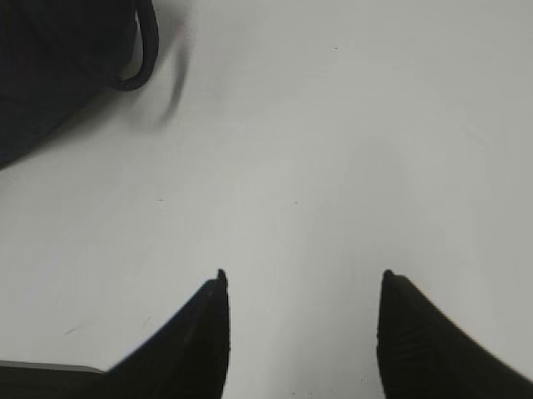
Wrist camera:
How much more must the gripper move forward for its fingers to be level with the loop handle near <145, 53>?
32.4 cm
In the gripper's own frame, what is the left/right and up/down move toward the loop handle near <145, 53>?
12.8 cm left / 3.0 cm up
